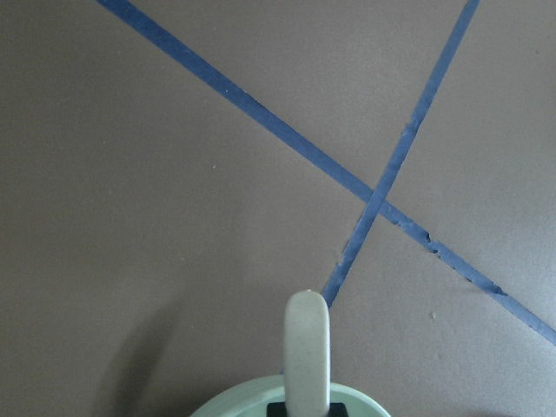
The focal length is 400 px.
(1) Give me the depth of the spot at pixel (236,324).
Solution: 21.9 cm
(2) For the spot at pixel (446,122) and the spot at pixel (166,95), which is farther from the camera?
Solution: the spot at pixel (446,122)
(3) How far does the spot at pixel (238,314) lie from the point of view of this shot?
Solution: 22.0 cm
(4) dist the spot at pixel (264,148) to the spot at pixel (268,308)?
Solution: 9.0 cm
